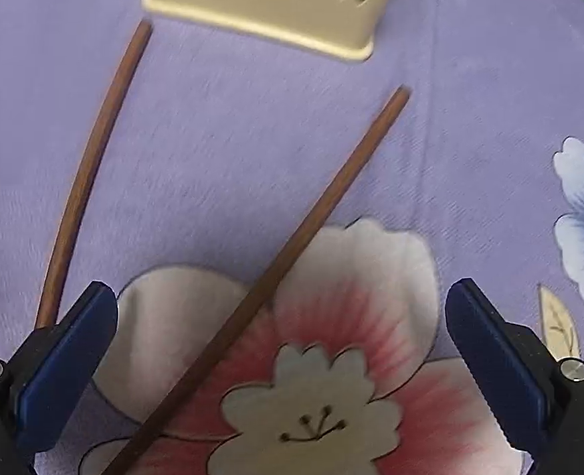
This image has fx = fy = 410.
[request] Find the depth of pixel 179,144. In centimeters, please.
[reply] 16 cm.
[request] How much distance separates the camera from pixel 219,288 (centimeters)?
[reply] 14 cm.
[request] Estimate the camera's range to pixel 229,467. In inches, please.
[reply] 5 in.
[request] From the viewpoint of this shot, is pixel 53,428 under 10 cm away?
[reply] Yes.
